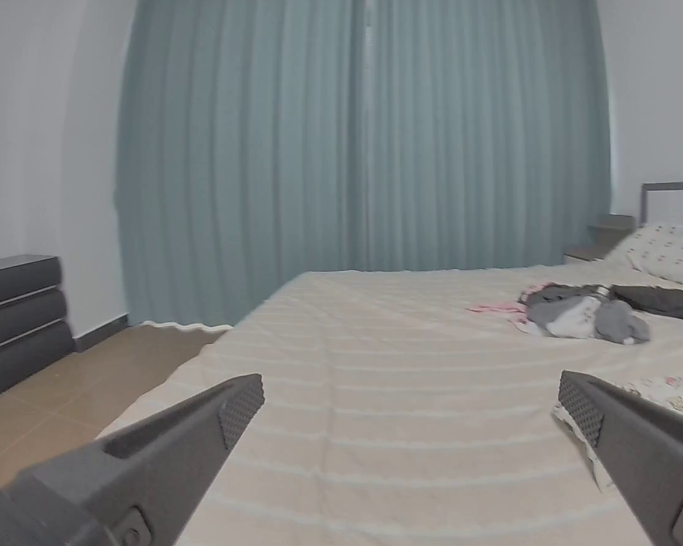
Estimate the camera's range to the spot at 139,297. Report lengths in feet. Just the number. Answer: 6.7
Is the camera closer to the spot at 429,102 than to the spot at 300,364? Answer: no
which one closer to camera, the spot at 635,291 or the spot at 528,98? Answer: spot at 635,291
